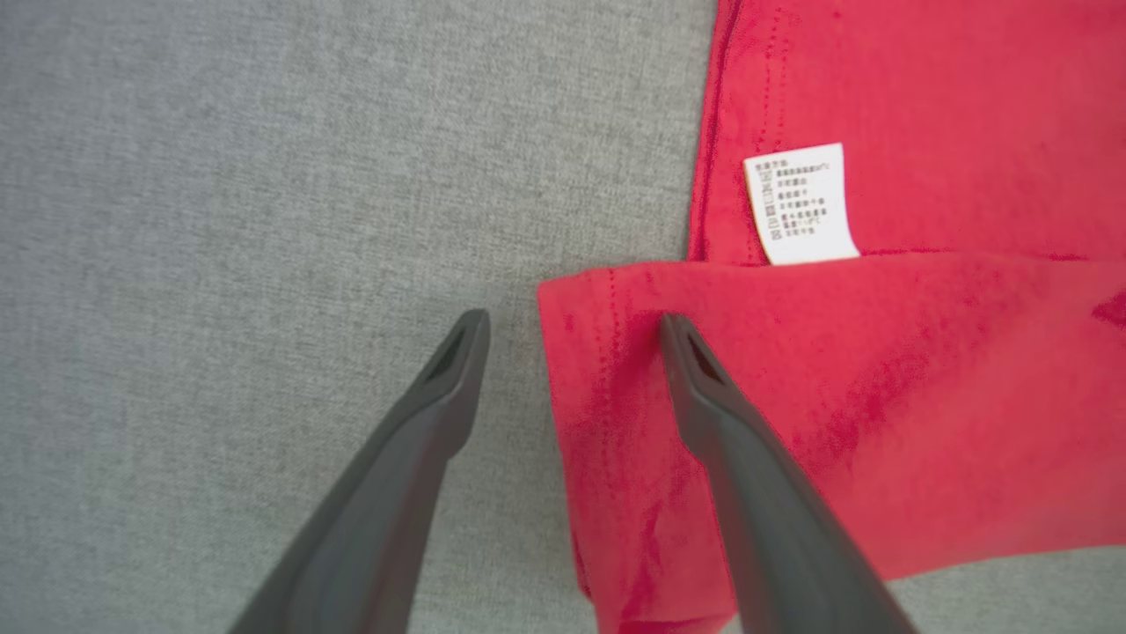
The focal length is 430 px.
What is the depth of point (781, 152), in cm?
11.2
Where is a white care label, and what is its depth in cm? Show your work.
Location: (800, 202)
Edges: (792, 150), (809, 262)
Size in pixels = √((809 - 792)² + (262 - 150)²) = 113 px
True size ≈ 3.0 cm
Distance from the camera = focal length · true size / size in pixels = 430 · 3.0 / 113 = 11.4 cm
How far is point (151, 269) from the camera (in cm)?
11.2
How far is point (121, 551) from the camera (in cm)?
12.2
